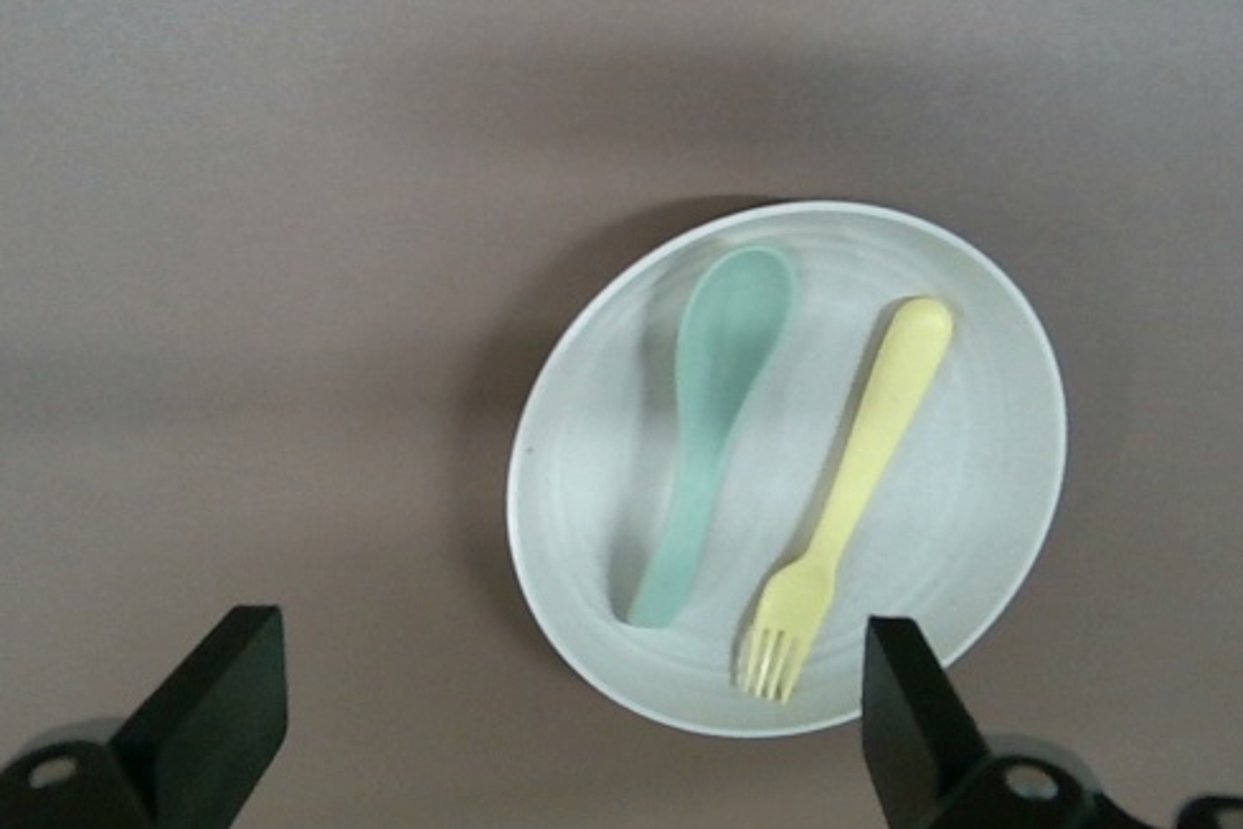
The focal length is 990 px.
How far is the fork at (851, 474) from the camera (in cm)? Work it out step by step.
True span ≈ 16.4 cm
Edge pixels: (753, 695), (931, 297)
Span in the image = √((931 - 753)² + (695 - 297)²) = 436 px
Depth = focal length · true span / span in the image = 990 · 16.4 / 436 = 37.2 cm
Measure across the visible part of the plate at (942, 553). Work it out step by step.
True span ≈ 20.0 cm
Edge pixels: (533, 608), (1039, 322)
Span in the image = √((1039 - 533)² + (608 - 322)²) = 581 px
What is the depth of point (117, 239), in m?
0.30
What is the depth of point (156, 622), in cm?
33.3
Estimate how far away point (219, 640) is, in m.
0.14
